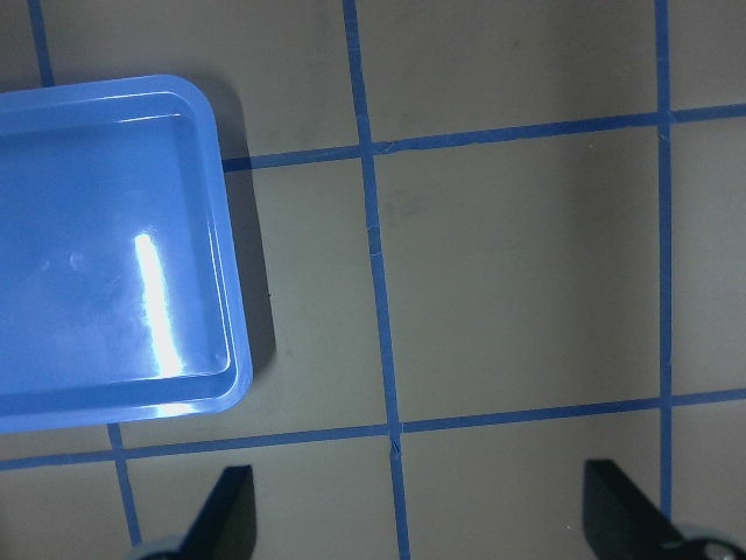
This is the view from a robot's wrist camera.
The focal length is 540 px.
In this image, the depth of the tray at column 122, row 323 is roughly 46.1 cm.
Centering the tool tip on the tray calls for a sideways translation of 22.8 cm to the left.
